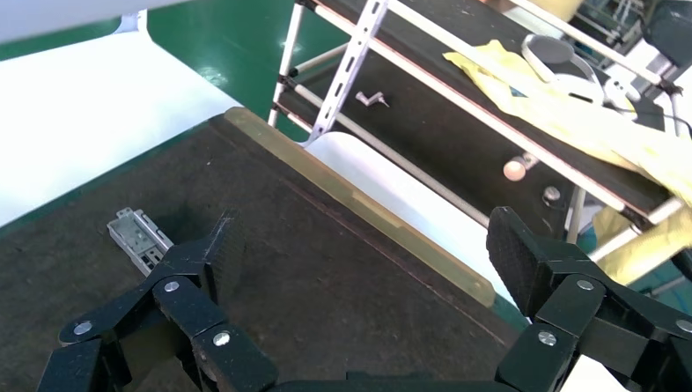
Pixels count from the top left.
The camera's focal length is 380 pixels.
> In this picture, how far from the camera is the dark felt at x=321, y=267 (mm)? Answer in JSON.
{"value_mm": 433}
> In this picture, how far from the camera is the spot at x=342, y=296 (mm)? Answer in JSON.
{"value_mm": 418}
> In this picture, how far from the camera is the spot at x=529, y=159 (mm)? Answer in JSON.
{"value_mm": 1484}
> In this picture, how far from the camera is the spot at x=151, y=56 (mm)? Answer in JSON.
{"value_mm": 720}
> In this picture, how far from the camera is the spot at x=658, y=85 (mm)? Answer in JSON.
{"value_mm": 1248}
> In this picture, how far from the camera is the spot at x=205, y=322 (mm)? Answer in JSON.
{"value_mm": 91}
